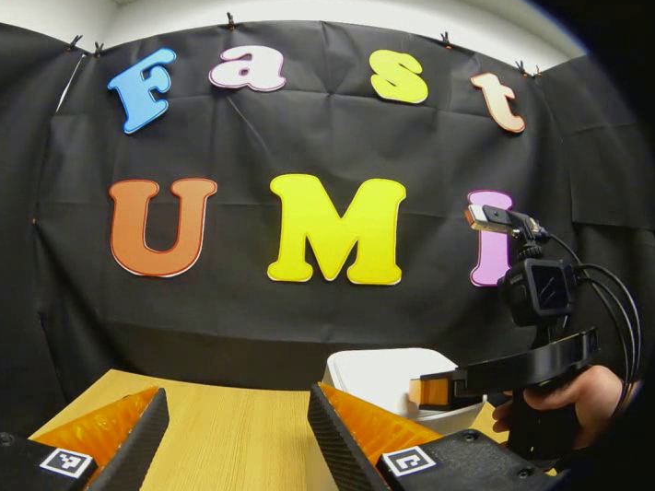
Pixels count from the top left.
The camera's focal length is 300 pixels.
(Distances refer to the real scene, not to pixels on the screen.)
The vector from pixel (374, 204) to pixel (54, 110) has a length of 937mm.
Along the camera's viewing axis, pixel (469, 232) is 697mm out.
The vector from pixel (450, 352) to pixel (244, 156) has a length of 771mm.
The picture puts pixel (244, 156) at a depth of 651mm.
Pixel (256, 134) and pixel (180, 312) sit about 527mm from each other.
